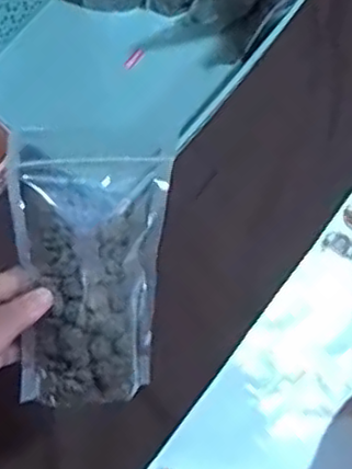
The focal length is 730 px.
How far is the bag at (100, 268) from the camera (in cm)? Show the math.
Edges: (91, 130), (79, 405)
Real size ≈ 16.2 cm
Size in the image = sqrt((91 - 79)^2 + (405 - 130)^2) = 275 px
Depth = focal length * real size / size in the image = 730 * 16.2 / 275 = 43.0 cm
